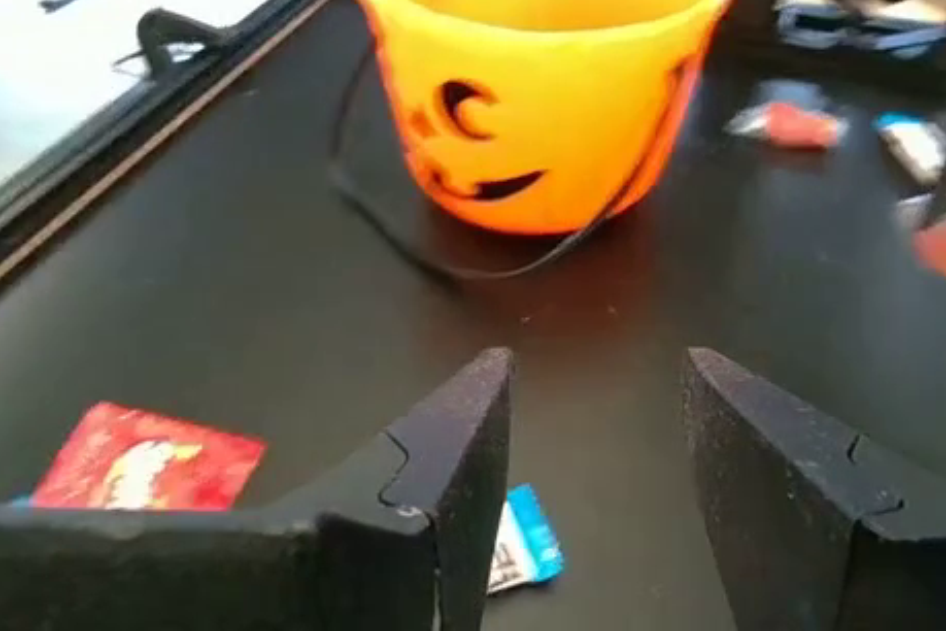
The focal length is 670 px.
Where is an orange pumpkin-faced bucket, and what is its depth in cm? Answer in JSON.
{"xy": [545, 1], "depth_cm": 40.4}
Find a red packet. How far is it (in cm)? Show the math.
Position in the image: (139, 462)
Edges: (59, 455), (259, 458)
Size in the image = √((259 - 59)² + (458 - 455)²) = 200 px
Actual size ≈ 7.8 cm
Depth = focal length × actual size / size in the image = 670 × 7.8 / 200 = 26.1 cm
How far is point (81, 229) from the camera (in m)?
0.379
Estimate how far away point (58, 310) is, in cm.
33.9
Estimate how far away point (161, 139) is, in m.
0.439
